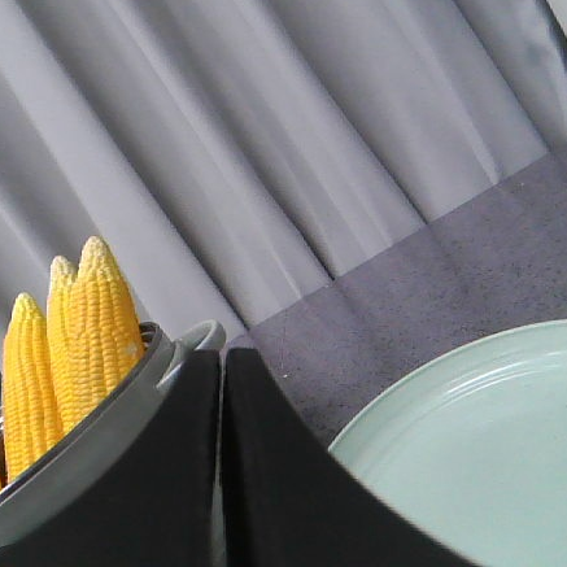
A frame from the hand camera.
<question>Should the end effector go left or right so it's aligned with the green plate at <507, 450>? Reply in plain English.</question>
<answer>Right!</answer>
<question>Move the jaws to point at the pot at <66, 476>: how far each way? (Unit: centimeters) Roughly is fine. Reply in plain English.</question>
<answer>The move is 7 centimetres left and 14 centimetres down.</answer>
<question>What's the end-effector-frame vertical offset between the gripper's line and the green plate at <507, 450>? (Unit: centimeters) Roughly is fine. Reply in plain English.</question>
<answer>Around 14 centimetres down, I think.</answer>
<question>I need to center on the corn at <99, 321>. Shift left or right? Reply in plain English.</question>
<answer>That's left.</answer>
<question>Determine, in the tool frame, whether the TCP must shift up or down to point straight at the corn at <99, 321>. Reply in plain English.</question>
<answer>In the end effector's frame, the vertical direction toward the corn at <99, 321> is down.</answer>
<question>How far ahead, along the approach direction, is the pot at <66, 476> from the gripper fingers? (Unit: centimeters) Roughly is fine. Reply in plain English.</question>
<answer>Roughly 14 centimetres.</answer>
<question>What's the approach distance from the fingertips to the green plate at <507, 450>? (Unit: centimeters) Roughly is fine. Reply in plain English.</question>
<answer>15 centimetres in the pointing direction.</answer>
